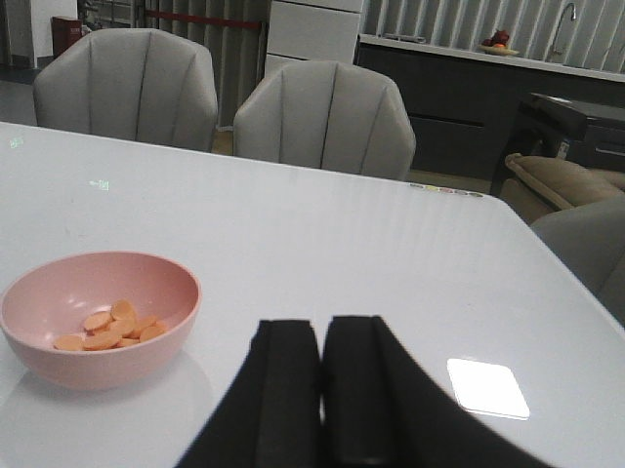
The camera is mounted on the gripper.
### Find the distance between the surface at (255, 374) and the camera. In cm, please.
Approximately 8.8 centimetres

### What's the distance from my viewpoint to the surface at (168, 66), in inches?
Approximately 51.8 inches

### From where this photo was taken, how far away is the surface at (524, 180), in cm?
Approximately 153.5 centimetres

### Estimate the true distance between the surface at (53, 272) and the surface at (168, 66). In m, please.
Approximately 1.066 metres

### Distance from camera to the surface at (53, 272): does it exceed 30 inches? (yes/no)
No

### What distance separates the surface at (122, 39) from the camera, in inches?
Approximately 52.2 inches

